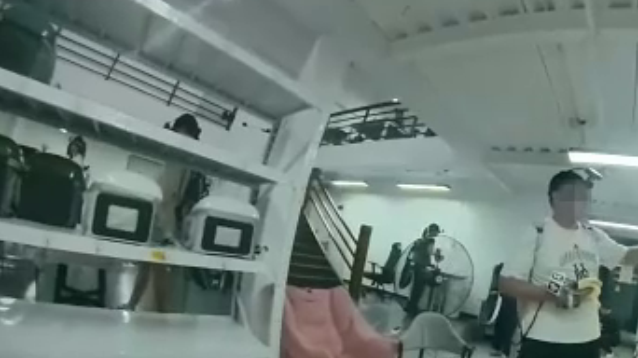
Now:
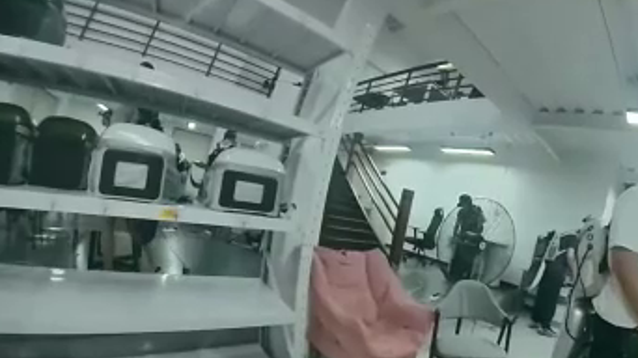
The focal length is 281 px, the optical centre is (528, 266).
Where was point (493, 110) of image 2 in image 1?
[447, 149]
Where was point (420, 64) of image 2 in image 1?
[378, 102]
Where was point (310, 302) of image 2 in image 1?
[282, 338]
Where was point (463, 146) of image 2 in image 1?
[419, 182]
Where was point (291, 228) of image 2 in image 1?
[265, 269]
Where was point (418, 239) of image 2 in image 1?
[377, 274]
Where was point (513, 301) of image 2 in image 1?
[474, 330]
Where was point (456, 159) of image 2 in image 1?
[412, 194]
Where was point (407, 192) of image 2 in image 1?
[365, 228]
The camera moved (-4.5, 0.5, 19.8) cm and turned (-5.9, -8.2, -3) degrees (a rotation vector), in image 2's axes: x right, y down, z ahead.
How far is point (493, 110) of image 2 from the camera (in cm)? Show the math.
Match in image 1: (447, 149)
Lens distortion: too large to triangulate
Estimated depth ≈ 384.2 cm
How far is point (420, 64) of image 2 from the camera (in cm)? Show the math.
Match in image 1: (378, 102)
Lens distortion: too large to triangulate
Estimated depth ≈ 492.9 cm
